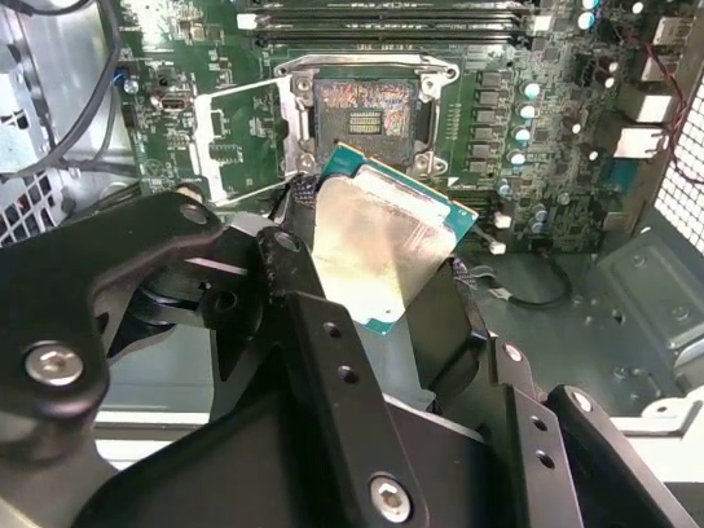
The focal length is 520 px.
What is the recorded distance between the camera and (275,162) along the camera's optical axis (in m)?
0.318

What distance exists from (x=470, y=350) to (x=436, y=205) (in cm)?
4.1

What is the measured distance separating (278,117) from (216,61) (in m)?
0.045

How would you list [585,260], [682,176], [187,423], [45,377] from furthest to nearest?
1. [585,260]
2. [682,176]
3. [187,423]
4. [45,377]

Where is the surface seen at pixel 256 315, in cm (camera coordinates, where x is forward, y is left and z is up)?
(10.8, 2.0, -1.1)

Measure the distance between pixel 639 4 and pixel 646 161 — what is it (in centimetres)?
8.4

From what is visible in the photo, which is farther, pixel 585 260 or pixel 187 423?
pixel 585 260

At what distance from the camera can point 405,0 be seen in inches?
10.51

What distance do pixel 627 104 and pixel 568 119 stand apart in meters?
0.030

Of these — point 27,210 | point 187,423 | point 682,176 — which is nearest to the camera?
point 187,423

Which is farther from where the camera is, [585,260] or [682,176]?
[585,260]

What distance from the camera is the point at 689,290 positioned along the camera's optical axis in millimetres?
250

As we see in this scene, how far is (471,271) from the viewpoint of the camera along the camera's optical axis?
0.342m

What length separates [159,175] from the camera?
1.058 feet

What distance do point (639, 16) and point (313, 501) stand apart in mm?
299

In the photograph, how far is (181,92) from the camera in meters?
0.293

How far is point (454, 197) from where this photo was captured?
32.8cm

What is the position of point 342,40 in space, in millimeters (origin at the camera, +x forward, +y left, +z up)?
(277, 5, 120)

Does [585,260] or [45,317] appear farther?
[585,260]

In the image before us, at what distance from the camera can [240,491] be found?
0.061 m

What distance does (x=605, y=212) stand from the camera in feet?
1.034

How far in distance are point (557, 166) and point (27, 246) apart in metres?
0.307

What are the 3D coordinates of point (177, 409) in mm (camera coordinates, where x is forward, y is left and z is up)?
(230, 79, -66)
